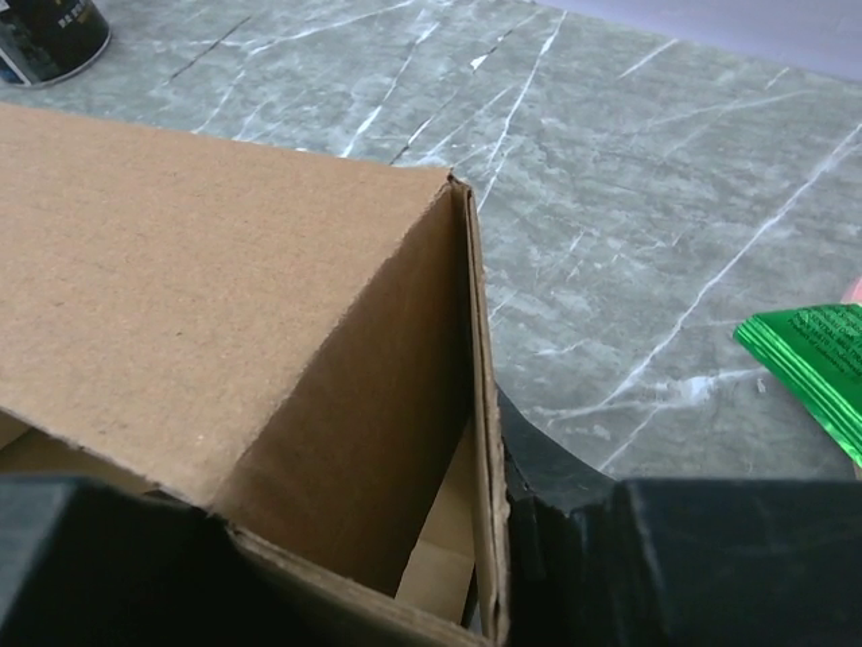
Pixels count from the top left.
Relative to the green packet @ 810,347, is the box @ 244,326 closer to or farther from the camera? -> closer
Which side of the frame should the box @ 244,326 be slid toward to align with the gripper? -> right
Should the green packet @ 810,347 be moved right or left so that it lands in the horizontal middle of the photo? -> left
